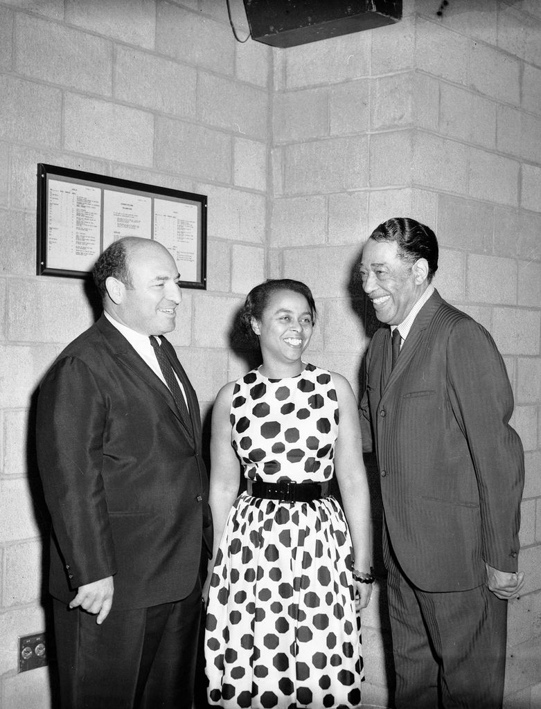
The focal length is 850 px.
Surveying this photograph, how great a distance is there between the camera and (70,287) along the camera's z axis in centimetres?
300

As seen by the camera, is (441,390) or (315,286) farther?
(315,286)

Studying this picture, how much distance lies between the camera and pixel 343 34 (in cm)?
329

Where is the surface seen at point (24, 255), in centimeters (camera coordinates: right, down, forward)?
(-83, -33, 286)

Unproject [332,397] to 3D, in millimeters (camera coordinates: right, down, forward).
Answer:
(203, 139, 2764)

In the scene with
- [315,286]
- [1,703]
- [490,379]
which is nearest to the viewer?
[490,379]

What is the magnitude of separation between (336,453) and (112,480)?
0.79 meters

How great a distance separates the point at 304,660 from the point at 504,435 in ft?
3.08

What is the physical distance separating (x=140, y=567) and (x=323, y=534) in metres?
0.61

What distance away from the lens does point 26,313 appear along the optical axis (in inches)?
113

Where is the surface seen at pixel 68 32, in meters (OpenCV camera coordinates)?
(-0.71, -1.13, 2.99)

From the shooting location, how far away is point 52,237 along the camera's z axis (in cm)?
293

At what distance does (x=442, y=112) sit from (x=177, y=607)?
7.13ft

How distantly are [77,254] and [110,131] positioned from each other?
0.50 metres

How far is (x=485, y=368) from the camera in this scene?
2377mm

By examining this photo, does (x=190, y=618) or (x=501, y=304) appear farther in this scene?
(x=501, y=304)

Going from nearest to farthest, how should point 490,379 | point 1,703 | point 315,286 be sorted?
point 490,379 < point 1,703 < point 315,286

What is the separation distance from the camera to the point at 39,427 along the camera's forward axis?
228 centimetres

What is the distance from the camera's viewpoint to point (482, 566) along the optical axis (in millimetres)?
2492

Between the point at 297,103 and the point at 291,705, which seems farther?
the point at 297,103

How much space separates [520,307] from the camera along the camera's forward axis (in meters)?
3.76

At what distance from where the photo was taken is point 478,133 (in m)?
3.56

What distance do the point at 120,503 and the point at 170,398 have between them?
1.11 ft
